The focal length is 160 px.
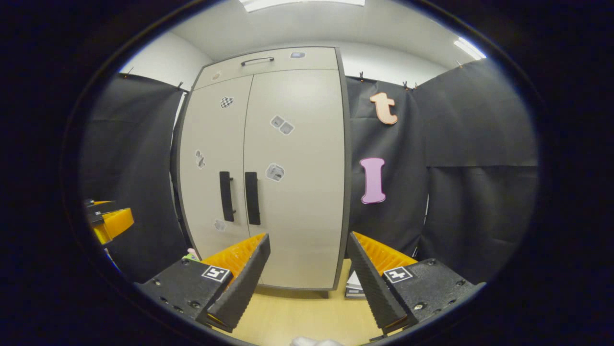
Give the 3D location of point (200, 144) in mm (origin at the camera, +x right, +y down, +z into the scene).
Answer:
(-320, -107, 368)

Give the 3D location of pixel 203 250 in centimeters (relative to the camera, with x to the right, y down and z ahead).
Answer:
(-38.4, 30.5, 40.3)

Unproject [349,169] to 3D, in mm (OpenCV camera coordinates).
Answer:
(101, -19, 362)

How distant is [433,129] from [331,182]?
3.227ft

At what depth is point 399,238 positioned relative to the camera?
0.94 metres

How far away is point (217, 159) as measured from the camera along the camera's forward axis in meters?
0.37

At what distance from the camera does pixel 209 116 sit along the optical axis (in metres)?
0.36

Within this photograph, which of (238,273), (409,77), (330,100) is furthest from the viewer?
(409,77)

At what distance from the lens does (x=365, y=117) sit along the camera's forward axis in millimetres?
899

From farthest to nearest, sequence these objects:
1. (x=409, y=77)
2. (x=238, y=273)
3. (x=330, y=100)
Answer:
(x=409, y=77), (x=330, y=100), (x=238, y=273)

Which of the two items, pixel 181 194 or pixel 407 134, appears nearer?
pixel 181 194

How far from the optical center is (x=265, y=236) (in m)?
0.14

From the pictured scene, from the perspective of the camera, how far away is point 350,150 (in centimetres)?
35.9

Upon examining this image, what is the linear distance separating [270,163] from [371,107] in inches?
35.22

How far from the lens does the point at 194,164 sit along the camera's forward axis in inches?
14.66

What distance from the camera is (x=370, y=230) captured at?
0.95m

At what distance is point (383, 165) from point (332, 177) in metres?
0.69

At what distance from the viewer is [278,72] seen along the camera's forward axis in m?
0.35

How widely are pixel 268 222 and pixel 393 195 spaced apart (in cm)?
86.6

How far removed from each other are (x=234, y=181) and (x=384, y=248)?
38.3 cm

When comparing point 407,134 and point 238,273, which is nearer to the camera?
point 238,273

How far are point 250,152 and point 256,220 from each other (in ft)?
0.66

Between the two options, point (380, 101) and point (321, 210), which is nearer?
point (321, 210)
